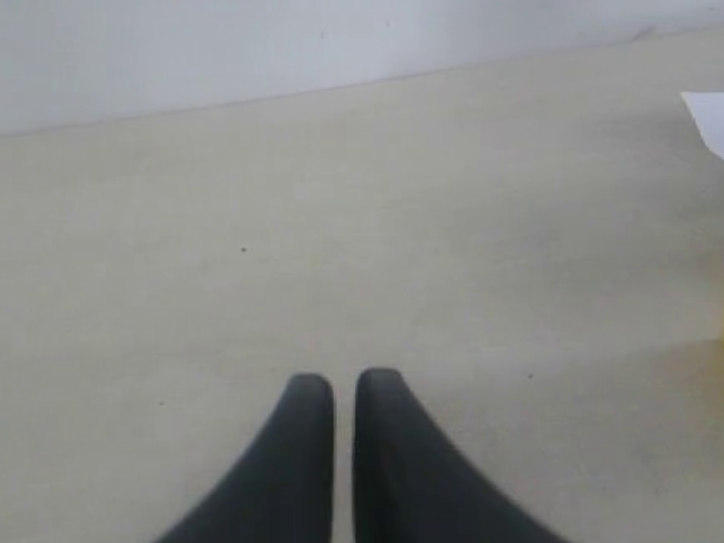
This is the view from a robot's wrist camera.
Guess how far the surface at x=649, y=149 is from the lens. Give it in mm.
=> About 553 millimeters
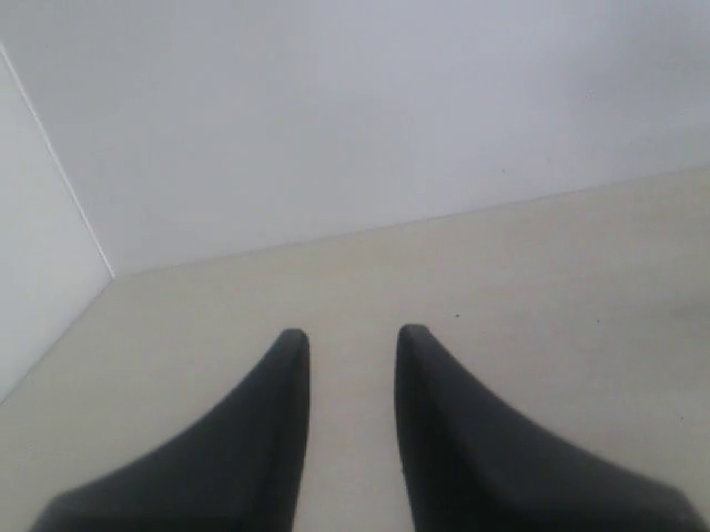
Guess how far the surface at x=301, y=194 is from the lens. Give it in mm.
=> About 709 millimeters
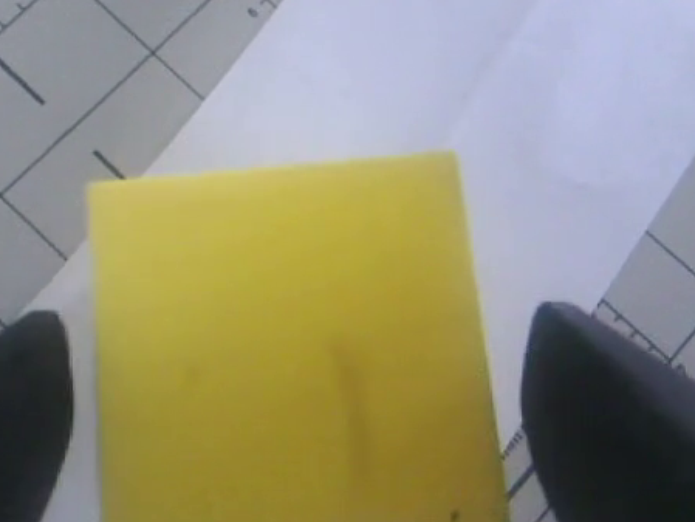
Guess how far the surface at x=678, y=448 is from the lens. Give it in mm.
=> About 85 millimeters
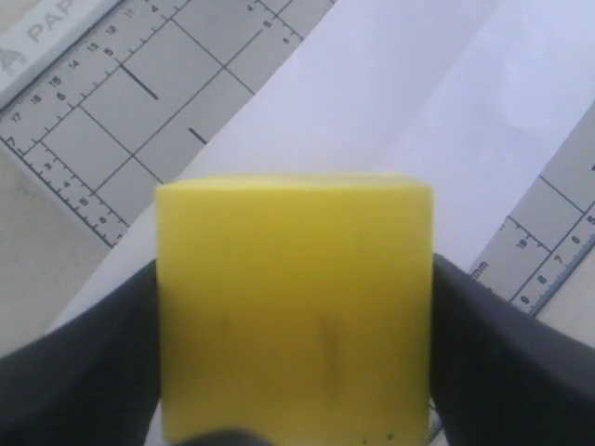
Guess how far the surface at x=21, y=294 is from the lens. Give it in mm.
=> About 189 millimeters
